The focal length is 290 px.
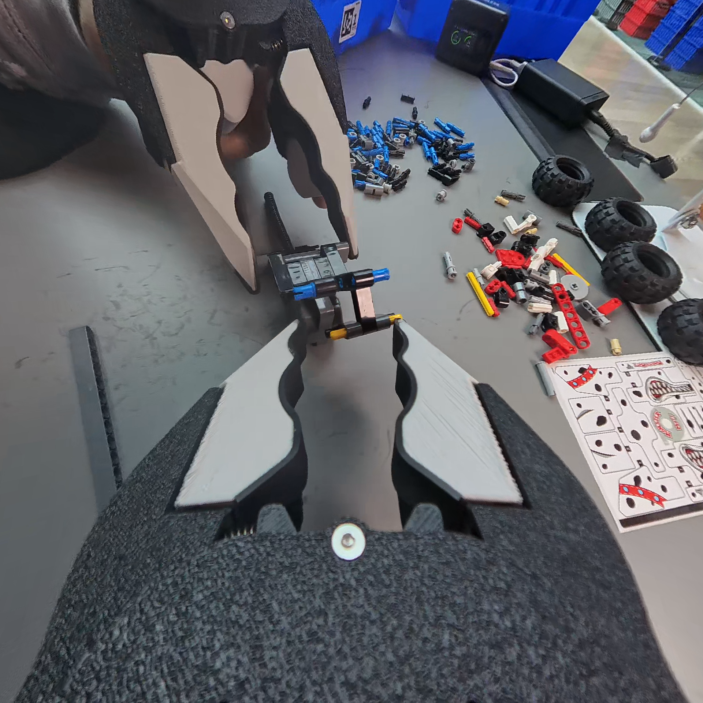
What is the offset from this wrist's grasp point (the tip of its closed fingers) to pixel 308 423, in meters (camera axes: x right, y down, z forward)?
(-0.024, 0.054, 0.012)

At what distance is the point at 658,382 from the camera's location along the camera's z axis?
219 mm

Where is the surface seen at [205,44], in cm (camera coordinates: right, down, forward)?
(-6.6, -13.9, 13.3)

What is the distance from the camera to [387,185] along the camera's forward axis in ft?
0.852

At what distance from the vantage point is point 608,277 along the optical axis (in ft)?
0.812

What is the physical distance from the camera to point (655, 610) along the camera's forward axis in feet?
0.501

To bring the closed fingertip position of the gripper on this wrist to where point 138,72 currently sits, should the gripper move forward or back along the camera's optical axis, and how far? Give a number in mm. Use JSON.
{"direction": "back", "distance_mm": 31}

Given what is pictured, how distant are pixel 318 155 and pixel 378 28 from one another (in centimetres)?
41.7

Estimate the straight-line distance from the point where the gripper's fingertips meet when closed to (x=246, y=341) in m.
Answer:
0.070

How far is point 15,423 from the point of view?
14.1 cm

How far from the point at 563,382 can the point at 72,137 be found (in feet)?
1.310

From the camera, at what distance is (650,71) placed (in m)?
2.826

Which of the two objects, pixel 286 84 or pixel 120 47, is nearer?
pixel 120 47

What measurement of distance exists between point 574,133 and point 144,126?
49.7 cm

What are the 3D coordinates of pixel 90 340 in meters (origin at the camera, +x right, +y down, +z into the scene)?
(-0.141, -0.006, 0.159)

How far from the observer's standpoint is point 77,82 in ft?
0.651

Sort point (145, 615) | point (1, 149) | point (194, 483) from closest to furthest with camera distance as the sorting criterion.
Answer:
1. point (145, 615)
2. point (194, 483)
3. point (1, 149)

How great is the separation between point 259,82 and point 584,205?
32.4 cm

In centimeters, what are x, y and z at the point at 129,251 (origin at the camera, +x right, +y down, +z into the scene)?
(-14.6, -6.5, 19.3)

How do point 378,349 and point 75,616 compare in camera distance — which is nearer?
point 75,616

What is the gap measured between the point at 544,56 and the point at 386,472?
2.251 ft

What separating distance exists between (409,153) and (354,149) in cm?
6.1

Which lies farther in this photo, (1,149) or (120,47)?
(1,149)

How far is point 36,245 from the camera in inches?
7.21

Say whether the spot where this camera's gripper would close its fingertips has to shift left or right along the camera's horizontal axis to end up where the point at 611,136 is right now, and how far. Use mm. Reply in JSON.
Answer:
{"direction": "right", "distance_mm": 342}

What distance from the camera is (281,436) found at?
0.249 ft

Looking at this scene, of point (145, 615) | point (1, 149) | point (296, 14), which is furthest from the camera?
point (1, 149)
